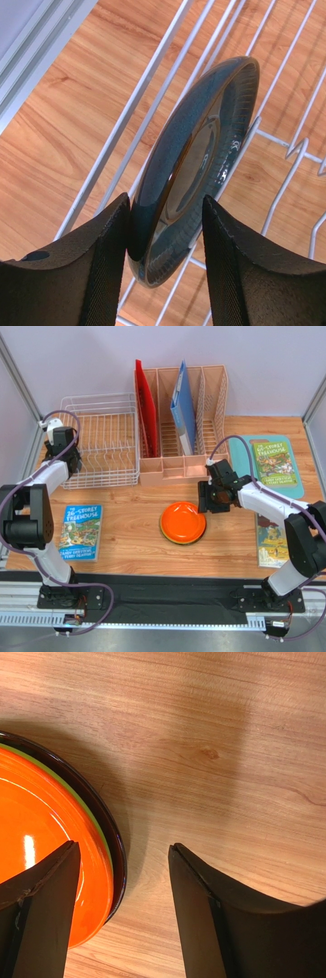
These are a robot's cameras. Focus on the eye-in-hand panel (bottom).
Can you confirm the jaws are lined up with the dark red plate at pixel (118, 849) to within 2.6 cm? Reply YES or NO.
YES
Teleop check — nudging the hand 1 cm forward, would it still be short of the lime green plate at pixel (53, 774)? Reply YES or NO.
YES
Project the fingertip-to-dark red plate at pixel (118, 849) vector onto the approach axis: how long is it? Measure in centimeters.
The dark red plate at pixel (118, 849): 0.7 cm.
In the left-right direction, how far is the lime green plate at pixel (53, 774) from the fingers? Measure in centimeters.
From here, 3.3 cm left.
